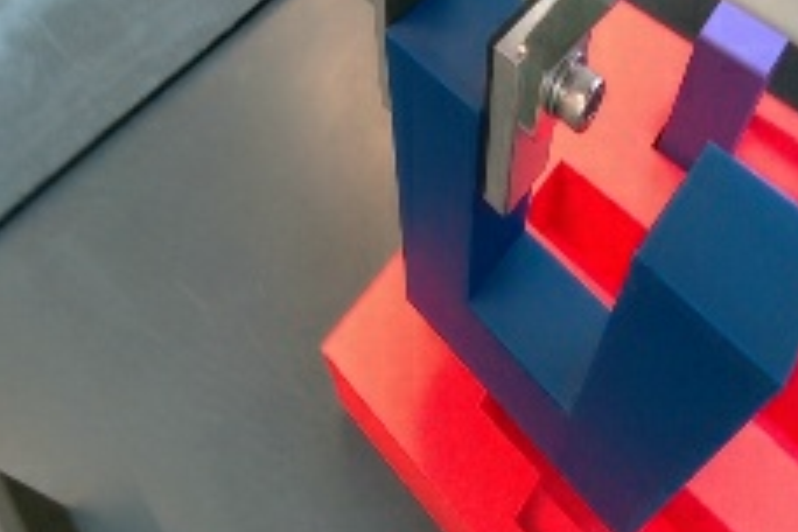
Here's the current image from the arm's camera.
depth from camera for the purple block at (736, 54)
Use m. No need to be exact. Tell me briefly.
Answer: 0.22 m or so.
